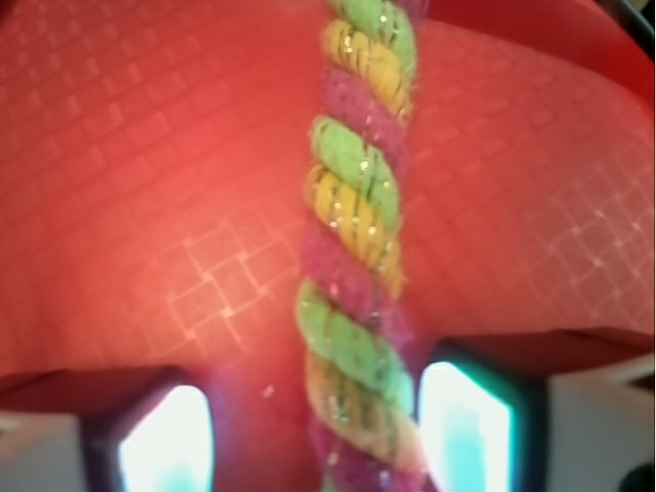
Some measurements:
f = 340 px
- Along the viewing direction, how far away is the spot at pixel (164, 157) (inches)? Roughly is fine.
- 3 in
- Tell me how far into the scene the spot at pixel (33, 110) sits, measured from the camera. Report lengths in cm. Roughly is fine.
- 7 cm
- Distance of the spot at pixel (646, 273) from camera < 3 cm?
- nope
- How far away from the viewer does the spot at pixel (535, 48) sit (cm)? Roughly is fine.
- 9 cm
